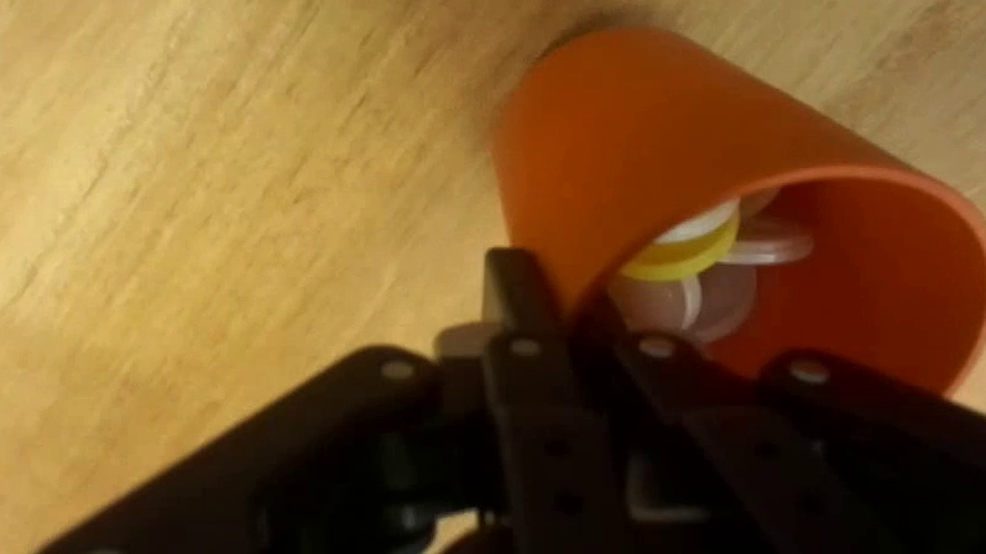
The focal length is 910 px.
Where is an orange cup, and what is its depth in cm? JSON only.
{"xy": [642, 131], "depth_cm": 16.2}
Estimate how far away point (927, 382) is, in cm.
16.9
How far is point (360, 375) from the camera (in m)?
0.119
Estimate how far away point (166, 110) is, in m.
0.226
